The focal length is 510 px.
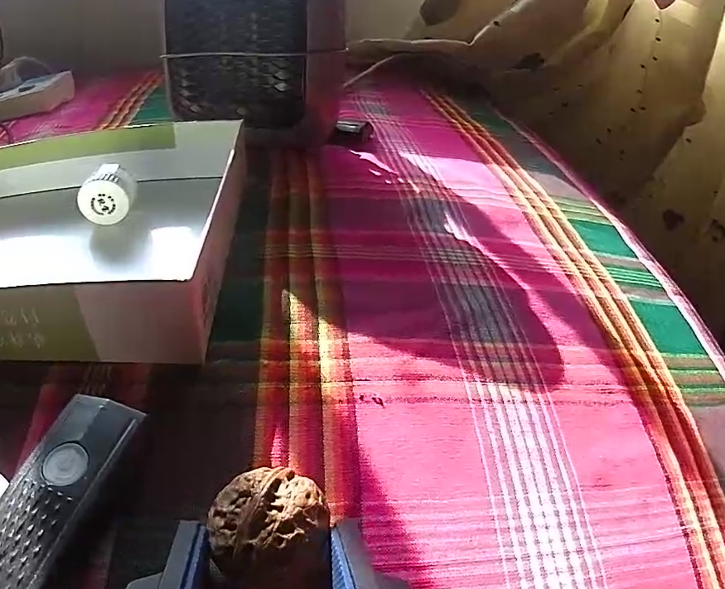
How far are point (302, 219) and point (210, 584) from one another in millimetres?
176

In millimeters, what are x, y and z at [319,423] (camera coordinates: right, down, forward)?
(-13, 39, 149)

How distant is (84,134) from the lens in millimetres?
241

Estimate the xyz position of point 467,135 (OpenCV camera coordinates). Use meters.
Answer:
(0.085, -0.126, 0.381)

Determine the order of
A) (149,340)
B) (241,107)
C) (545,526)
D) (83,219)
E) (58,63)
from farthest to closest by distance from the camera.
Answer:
1. (58,63)
2. (241,107)
3. (83,219)
4. (149,340)
5. (545,526)

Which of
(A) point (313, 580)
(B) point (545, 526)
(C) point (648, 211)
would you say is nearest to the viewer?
(A) point (313, 580)

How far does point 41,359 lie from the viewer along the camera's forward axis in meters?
0.151

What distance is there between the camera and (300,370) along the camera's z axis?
0.165 metres

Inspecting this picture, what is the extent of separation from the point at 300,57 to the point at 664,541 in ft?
0.915

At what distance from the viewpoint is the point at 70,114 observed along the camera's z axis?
39.3 cm

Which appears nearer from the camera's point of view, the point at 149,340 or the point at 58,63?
the point at 149,340

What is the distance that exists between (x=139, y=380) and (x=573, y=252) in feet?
0.711

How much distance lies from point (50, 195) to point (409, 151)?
0.224 m

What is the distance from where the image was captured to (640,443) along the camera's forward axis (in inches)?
6.21

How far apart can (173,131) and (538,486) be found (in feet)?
0.768

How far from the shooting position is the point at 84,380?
0.151 meters

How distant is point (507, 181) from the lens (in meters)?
0.314

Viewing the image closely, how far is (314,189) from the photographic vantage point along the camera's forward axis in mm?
271

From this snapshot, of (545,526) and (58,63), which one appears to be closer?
(545,526)

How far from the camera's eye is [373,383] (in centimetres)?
16.4

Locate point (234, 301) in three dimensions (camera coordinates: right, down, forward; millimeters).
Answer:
(-48, 2, 189)

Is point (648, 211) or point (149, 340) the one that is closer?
point (149, 340)

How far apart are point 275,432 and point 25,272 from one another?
0.477ft
